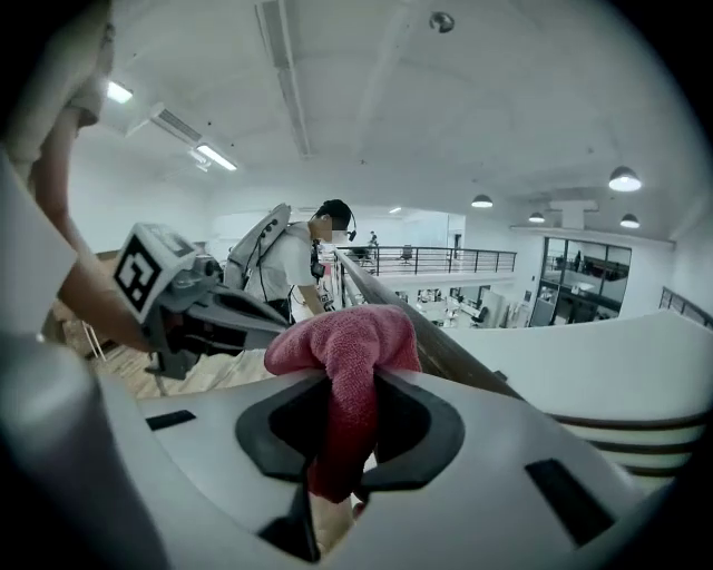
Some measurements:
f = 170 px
Depth to pixel (369,148), please. A rough figure will do.

about 372 centimetres

Compute the depth of pixel (456,282) in camera coordinates. A rough figure will do.

about 591 centimetres

Which is nearer to us in this shot, pixel (368,173) or pixel (500,257)?

pixel (368,173)

Tell which is farther away: pixel (439,277) or pixel (282,182).

pixel (439,277)

